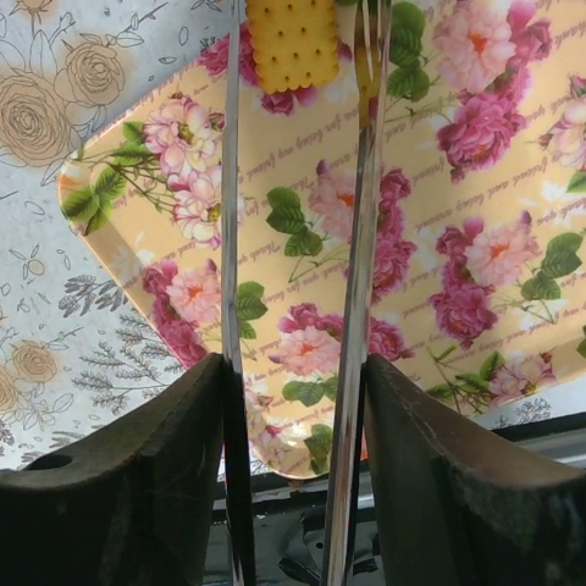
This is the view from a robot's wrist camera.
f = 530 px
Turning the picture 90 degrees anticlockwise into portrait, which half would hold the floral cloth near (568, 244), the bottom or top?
Top.
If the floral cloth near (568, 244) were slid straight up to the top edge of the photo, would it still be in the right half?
Yes.
